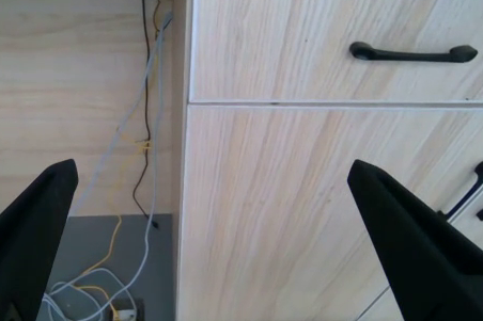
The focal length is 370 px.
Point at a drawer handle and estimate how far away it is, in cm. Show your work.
Pixel: (413, 53)
Edge pixels: (349, 50), (475, 54)
Size in the image = sqrt((475 - 349)^2 + (54 - 50)^2) = 126 px
Physical size: about 11.1 cm
Distance = focal length * physical size / size in the image = 370 * 11.1 / 126 = 32.6 cm
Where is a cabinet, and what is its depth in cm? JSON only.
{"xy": [276, 221], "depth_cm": 52.4}
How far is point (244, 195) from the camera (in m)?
0.482
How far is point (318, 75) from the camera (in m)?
0.353
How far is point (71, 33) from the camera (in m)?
0.823
